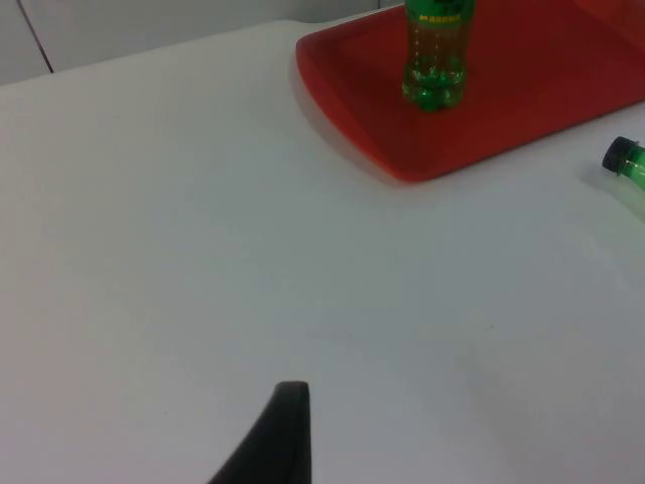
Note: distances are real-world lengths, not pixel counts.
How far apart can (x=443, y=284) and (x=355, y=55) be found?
0.322 m

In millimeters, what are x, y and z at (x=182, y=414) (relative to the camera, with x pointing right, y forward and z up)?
(-99, 428, -111)

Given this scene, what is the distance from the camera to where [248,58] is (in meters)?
0.701

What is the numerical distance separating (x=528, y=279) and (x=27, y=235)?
425 mm

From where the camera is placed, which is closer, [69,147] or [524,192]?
[524,192]

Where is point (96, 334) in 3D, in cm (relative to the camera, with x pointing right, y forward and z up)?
(-17.5, 47.5, -6.2)

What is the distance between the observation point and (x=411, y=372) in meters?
0.438

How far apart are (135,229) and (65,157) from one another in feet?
0.438

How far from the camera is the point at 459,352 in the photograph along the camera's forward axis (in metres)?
0.446

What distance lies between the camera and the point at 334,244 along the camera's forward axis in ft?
1.699

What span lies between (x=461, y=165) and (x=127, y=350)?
1.067ft

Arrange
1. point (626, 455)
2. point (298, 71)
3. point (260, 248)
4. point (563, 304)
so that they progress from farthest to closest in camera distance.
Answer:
point (298, 71) > point (260, 248) > point (563, 304) > point (626, 455)

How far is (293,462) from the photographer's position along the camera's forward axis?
0.279 feet

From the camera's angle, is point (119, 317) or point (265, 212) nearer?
point (119, 317)

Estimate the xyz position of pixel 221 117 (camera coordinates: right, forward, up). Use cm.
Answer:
(-10.8, 63.6, 14.0)

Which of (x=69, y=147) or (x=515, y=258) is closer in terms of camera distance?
(x=515, y=258)

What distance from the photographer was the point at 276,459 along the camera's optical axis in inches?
3.37

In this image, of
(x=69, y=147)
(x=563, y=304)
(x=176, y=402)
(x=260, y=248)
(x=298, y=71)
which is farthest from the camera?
(x=298, y=71)

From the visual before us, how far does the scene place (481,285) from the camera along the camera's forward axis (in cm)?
48.2

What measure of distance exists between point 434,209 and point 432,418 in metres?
0.194

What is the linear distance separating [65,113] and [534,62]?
0.498m

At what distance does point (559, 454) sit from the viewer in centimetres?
39.5

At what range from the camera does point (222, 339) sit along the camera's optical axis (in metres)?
0.465
